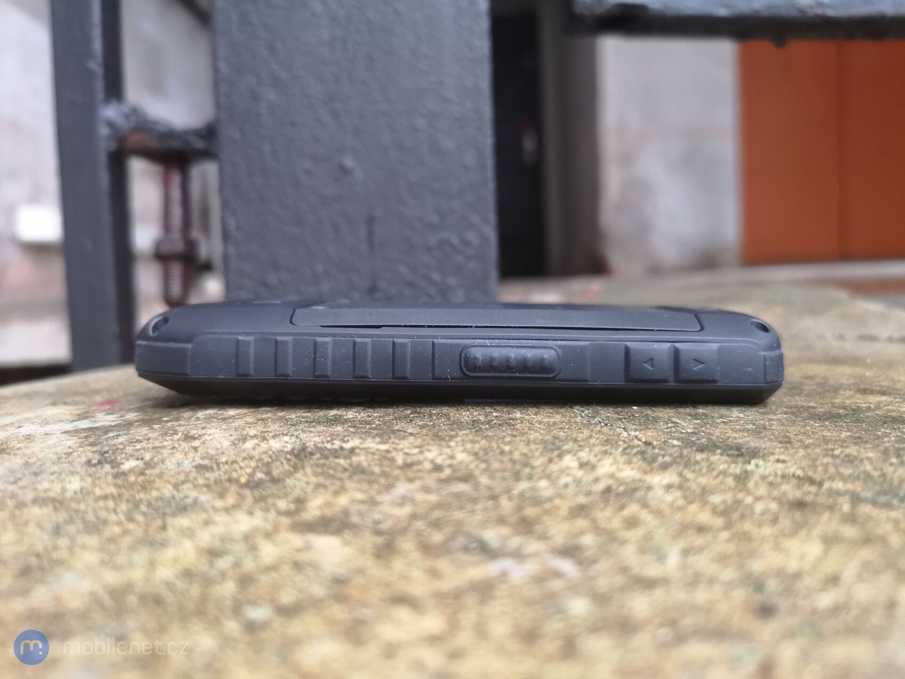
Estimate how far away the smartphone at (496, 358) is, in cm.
17.4
